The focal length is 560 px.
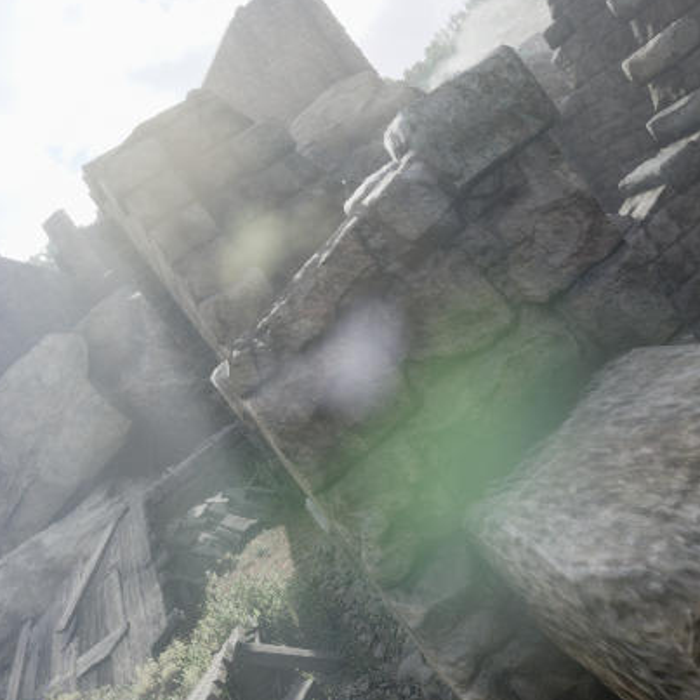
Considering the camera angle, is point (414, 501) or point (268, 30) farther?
point (268, 30)

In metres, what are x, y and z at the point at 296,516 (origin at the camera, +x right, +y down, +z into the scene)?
(-1.08, 3.09, 10.85)

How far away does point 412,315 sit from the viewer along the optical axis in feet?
5.39

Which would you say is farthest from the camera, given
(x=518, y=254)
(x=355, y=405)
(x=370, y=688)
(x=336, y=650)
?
(x=336, y=650)

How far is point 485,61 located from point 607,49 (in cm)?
1123

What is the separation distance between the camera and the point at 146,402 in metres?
19.3

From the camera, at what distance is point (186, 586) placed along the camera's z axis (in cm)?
1009

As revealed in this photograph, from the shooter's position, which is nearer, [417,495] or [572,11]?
[417,495]

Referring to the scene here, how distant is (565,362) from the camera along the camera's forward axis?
178cm

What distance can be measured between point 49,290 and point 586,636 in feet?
93.6

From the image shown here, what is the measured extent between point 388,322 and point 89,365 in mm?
21353

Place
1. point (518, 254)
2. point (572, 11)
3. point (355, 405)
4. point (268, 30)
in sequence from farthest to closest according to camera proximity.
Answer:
1. point (268, 30)
2. point (572, 11)
3. point (518, 254)
4. point (355, 405)

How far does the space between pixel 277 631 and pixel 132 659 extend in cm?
344

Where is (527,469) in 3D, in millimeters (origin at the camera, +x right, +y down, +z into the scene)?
(455, 303, 1547)

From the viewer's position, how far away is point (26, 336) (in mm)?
24739

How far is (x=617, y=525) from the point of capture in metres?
1.16

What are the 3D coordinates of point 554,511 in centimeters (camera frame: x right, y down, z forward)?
(45, 35, 132)

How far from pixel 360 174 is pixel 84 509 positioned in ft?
53.6

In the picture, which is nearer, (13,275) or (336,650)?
(336,650)

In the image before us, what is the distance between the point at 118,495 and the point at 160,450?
274cm

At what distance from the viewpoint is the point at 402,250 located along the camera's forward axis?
1.64 metres

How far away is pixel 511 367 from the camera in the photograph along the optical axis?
173 cm

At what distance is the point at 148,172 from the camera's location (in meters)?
5.68
